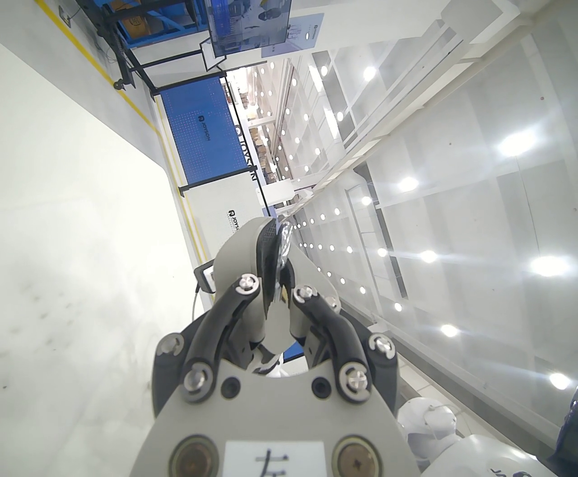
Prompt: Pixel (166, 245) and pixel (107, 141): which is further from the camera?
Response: Farther: pixel (166, 245)

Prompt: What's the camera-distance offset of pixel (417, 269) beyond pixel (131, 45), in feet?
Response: 9.3 feet behind.

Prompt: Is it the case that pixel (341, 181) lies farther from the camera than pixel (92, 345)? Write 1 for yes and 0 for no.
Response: 1

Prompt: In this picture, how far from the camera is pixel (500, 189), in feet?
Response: Around 11.1 feet.

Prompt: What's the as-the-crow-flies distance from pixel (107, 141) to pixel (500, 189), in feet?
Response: Estimated: 16.7 feet.

